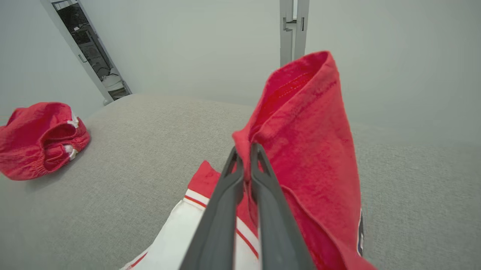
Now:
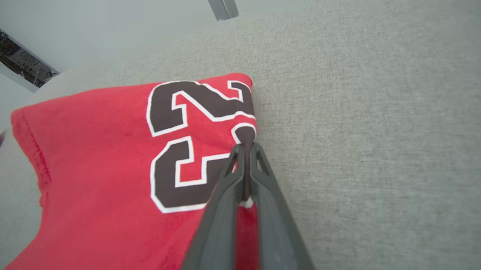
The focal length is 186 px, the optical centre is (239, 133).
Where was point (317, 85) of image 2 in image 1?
[393, 218]
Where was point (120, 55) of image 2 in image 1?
[221, 116]
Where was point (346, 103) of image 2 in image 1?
[413, 239]
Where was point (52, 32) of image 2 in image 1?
[137, 53]
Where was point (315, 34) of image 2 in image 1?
[389, 173]
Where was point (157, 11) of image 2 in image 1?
[235, 73]
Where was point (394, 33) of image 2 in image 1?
[443, 196]
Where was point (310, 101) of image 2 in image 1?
[389, 229]
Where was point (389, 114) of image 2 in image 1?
[438, 255]
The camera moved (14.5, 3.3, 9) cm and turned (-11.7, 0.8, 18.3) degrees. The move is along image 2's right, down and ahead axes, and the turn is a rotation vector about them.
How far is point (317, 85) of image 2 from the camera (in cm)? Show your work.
Match in image 1: (393, 218)
Lens distortion: too large to triangulate
Estimated depth ≈ 15.0 cm
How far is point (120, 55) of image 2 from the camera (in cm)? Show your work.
Match in image 1: (221, 116)
Lens distortion: small
Corrected for the turn = (221, 116) rotated by (11.7, -0.8, -18.3) degrees = (207, 84)
Shift in x = 207 − 120 = 87 px
Pixels from centre = 207 − 239 = -32 px
Depth = (focal length × move right − pixels from centre × move ahead) ÷ shift = (186 × 14.5 − (-32) × 9) ÷ 87 = (2697 − (-288)) ÷ 87 = 2985 ÷ 87 = 34.3 cm
